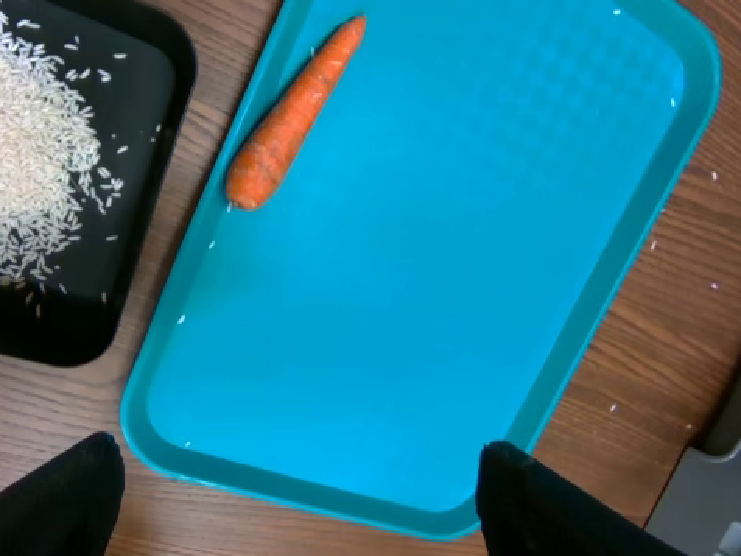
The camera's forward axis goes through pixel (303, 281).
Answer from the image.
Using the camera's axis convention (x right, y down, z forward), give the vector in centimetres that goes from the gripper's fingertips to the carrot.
(-2.2, -9.7, 18.1)
